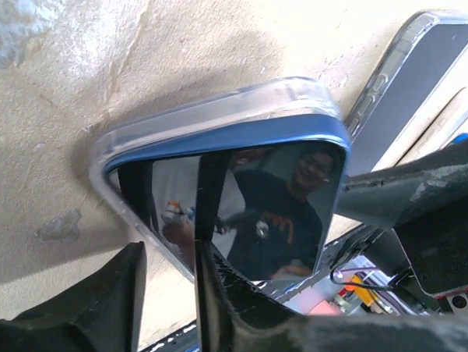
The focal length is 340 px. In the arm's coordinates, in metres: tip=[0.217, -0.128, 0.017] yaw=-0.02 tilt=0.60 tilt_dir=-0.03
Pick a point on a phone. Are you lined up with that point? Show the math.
Phone: pixel (437, 34)
Spot straight below the gripper: (171, 247)
Gap right in the image ≈ 0.165 m
Gap up in the image ≈ 0.054 m
Image right, in the arm's axes = (cos(yaw), sin(yaw)) = (cos(-0.02), sin(-0.02)) = (1.000, -0.020)
Image up, in the arm's axes = (-sin(yaw), cos(yaw)) = (0.020, 1.000)
Move = gap right × image right + gap up × image up = 0.165 × (1.000, -0.020) + 0.054 × (0.020, 1.000) = (0.166, 0.051) m
Goal = tip + move = (0.217, -0.128) + (0.166, 0.051) = (0.383, -0.077) m
Length of the move = √(0.166² + 0.051²) = 0.174 m
Lined up (within 0.02 m)? 0.174 ≥ 0.02, so no
